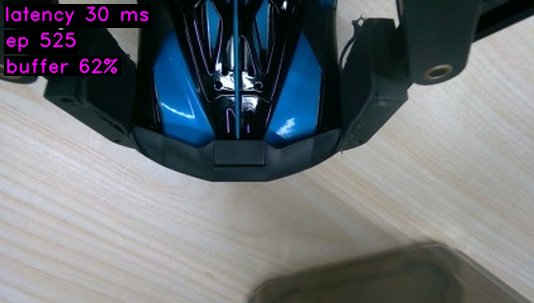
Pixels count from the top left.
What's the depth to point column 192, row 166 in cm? 7.9cm
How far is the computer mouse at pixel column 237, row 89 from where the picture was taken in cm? 7.4cm
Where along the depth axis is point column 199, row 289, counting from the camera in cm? 15.1cm
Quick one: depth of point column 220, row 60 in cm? 7.3cm
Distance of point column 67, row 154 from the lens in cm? 12.4cm
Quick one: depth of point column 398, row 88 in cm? 6.2cm
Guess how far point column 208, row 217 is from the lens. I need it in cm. 13.7cm
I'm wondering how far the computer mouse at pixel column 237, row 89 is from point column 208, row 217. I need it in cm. 8.4cm
